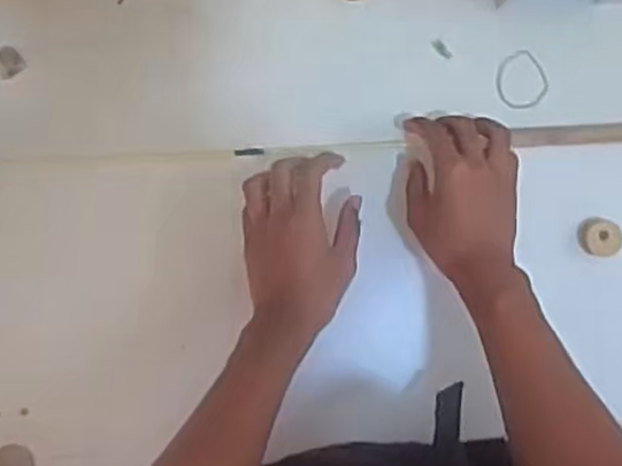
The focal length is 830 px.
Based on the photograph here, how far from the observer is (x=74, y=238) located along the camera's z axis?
703mm

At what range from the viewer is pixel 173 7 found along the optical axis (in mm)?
691

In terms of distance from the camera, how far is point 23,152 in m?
0.694

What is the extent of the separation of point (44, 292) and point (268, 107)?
241 millimetres

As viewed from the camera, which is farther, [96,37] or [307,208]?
[96,37]

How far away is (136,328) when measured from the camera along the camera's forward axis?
69.7 centimetres

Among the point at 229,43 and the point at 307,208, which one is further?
the point at 229,43

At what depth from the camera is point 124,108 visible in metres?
0.704

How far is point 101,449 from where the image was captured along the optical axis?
0.697 metres

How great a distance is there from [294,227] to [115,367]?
0.215 m

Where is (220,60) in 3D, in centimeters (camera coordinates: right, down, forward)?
(-7.8, -14.8, 70.2)

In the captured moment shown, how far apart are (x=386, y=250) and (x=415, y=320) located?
64mm

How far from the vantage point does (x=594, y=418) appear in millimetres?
480

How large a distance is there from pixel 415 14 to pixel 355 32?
2.12 inches

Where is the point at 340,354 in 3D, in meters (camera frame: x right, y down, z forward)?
(0.026, 0.103, 0.714)

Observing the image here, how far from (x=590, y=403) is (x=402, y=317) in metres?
0.237

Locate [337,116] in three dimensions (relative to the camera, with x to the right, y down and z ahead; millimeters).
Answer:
(23, -100, 703)

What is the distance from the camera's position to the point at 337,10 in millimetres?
691

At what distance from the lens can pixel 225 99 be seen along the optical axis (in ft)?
2.318
